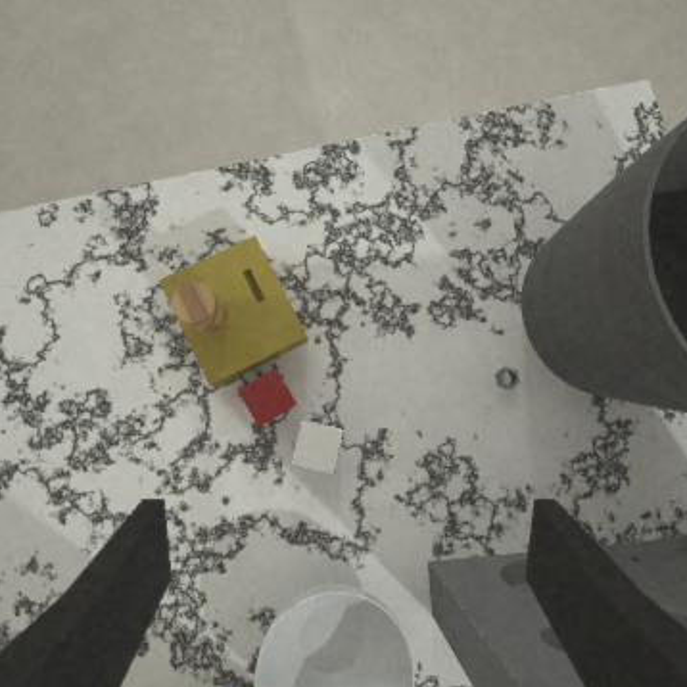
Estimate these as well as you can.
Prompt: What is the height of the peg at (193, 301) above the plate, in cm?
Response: 3.9 cm

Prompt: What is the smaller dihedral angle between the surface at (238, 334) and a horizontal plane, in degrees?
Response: 0°

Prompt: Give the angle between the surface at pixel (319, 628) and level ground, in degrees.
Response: 0°

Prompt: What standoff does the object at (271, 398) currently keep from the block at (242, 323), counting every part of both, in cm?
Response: 0.7 cm

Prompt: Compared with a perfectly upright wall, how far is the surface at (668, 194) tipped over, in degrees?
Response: 6°

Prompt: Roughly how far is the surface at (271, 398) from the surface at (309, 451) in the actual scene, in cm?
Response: 3.8 cm

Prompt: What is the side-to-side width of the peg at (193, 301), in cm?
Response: 2.1 cm

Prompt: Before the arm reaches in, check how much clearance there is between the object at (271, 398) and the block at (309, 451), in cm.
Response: 1.0 cm

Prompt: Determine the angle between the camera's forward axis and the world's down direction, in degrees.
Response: 8°

